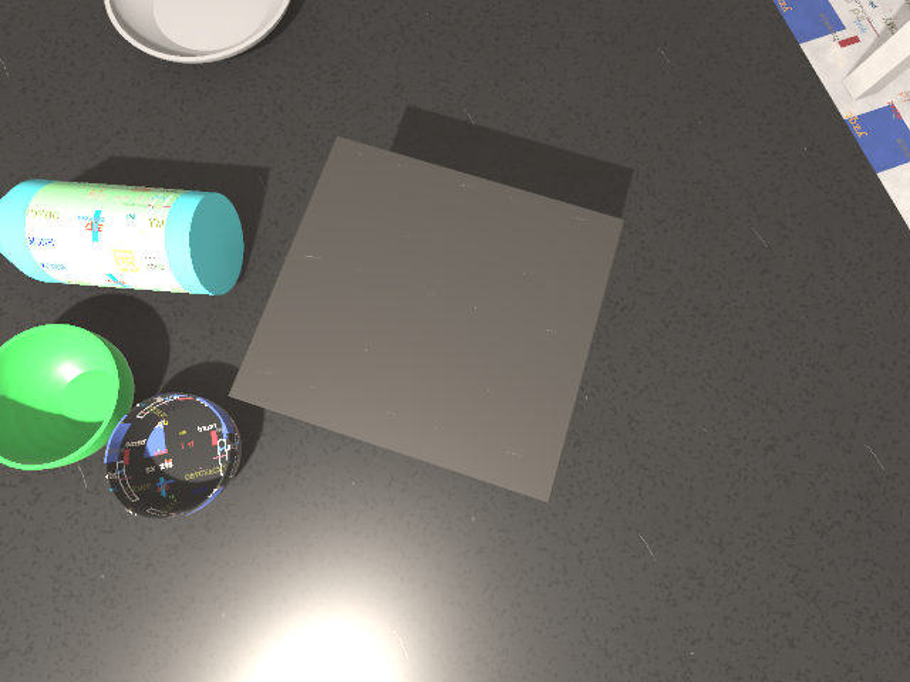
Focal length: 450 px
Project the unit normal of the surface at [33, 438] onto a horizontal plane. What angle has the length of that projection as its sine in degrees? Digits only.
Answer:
52
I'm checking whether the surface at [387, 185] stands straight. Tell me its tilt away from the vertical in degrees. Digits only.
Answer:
90
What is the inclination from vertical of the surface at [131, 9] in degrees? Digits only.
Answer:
56
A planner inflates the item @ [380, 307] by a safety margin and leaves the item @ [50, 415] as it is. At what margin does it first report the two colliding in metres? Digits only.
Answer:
0.10
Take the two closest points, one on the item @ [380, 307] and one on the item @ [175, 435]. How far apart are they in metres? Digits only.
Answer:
0.03
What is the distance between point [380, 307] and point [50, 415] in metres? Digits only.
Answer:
0.26
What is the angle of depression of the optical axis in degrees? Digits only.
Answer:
79
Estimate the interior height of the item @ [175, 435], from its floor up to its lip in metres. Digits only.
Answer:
0.03
